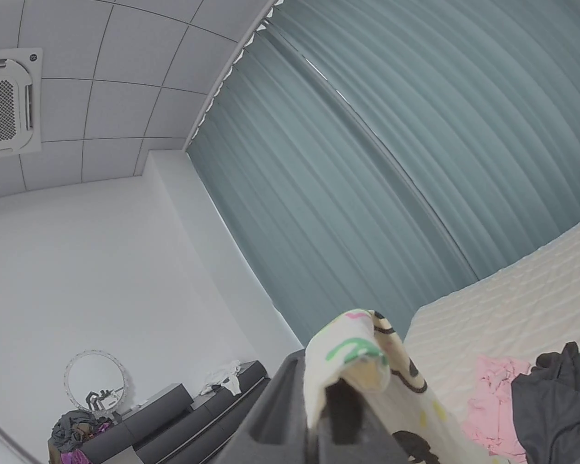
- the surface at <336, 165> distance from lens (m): 1.6
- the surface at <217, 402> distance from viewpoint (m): 1.5
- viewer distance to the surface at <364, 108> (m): 1.4
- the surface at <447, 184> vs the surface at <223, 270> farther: surface at <223, 270>
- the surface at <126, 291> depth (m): 1.9
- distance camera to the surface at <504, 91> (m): 0.9
